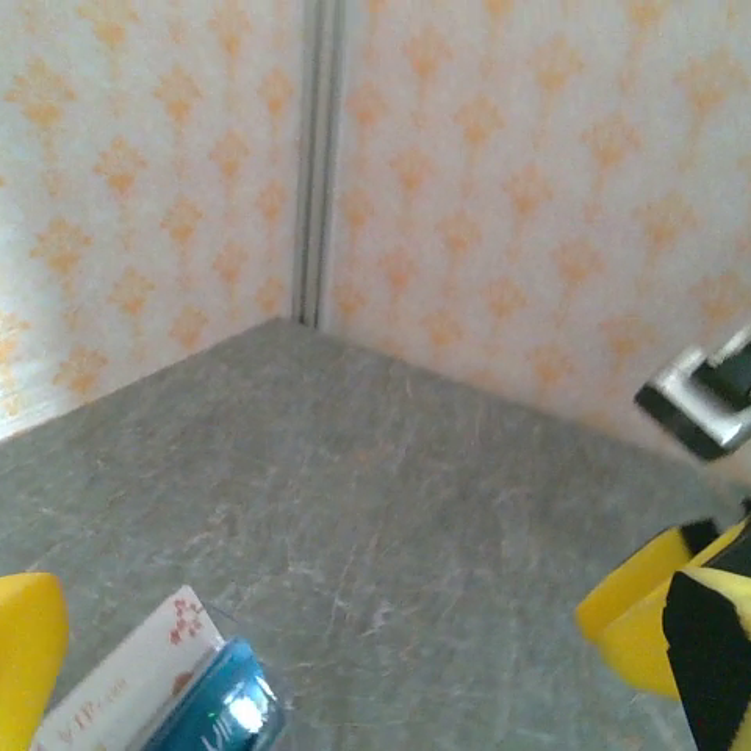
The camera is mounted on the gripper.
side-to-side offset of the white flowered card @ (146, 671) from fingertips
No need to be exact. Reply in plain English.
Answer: Roughly 4 inches to the left.
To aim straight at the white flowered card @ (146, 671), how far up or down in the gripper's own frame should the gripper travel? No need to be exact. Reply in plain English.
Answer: 6 inches down in the wrist view.
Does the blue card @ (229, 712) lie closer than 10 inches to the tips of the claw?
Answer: Yep.
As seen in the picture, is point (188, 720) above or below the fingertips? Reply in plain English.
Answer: Point (188, 720) appears below the fingertips in the picture.
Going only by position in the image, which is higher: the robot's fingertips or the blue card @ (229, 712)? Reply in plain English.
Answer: In the image, the robot's fingertips appear higher than the blue card @ (229, 712).
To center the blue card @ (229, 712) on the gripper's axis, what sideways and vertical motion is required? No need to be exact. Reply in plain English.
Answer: You'd move 2 inches to the left and 7 inches down.
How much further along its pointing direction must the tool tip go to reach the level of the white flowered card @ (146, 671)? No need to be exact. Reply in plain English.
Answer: About 4 inches, forward only.
